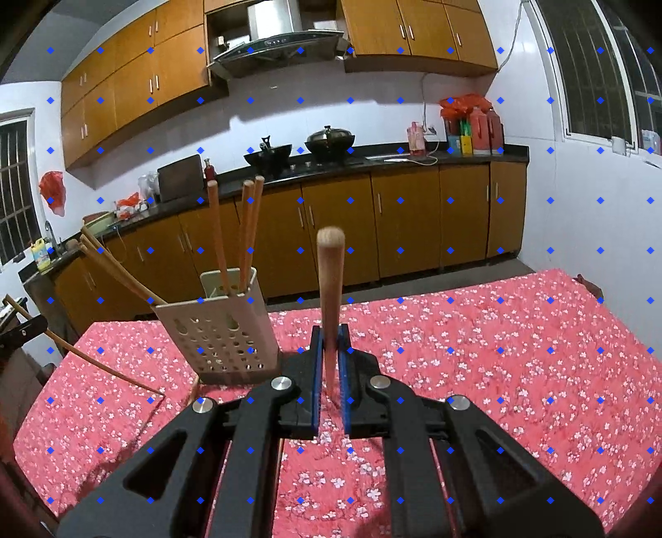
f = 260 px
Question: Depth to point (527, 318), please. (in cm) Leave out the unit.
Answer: 32.4

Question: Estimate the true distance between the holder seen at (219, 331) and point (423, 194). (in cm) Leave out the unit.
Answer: 136.7

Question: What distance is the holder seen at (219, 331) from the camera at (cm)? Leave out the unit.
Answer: 26.5

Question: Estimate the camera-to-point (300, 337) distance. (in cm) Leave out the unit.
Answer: 38.4

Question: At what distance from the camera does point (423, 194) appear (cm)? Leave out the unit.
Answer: 135.6

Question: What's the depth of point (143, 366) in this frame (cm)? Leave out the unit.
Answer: 34.2

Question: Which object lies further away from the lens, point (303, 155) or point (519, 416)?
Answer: point (303, 155)

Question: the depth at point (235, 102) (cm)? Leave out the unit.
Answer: 151.9

